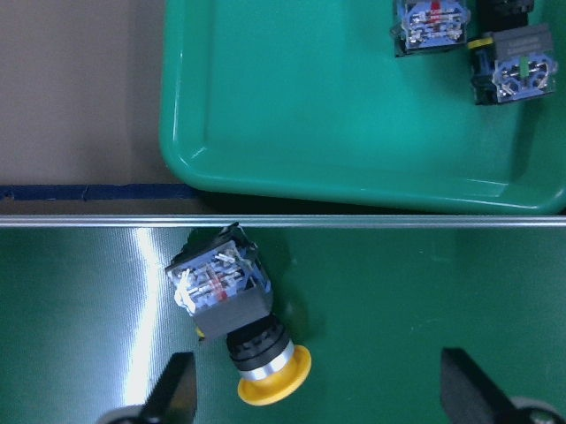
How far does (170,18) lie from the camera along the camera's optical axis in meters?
0.223

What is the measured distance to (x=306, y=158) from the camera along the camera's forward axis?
0.857 feet

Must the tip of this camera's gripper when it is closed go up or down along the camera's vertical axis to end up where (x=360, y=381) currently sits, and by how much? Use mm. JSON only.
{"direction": "down", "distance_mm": 32}

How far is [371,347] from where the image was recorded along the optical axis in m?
0.214

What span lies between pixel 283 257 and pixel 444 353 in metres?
0.088

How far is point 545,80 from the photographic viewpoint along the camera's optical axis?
231 millimetres

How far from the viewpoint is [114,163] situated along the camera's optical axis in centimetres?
26.4

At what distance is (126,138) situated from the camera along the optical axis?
26.1 centimetres

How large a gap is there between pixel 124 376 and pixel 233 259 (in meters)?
0.093

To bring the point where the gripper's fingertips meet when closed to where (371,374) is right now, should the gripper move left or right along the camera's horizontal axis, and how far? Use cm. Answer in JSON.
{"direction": "right", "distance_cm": 3.4}

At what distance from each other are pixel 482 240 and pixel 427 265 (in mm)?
29

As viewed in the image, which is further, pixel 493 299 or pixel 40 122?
pixel 40 122

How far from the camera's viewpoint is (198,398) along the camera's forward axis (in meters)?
0.218

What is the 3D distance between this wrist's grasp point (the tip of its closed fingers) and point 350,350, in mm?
60

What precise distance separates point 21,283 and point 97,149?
0.313ft

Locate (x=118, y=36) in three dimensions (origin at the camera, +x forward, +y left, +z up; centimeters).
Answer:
(25.0, 10.1, 10.7)

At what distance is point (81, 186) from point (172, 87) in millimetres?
94

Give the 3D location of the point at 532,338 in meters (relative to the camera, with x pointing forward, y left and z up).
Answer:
(0.213, -0.129, -0.066)

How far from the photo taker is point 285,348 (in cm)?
19.2

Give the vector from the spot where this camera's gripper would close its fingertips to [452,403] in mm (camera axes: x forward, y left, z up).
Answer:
(-25, -44, -6)

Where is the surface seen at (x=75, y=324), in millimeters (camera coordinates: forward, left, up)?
(210, 107, -58)

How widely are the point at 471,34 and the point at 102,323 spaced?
266mm

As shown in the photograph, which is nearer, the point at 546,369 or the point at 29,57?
the point at 546,369

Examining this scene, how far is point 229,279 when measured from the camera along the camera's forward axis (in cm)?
18.8
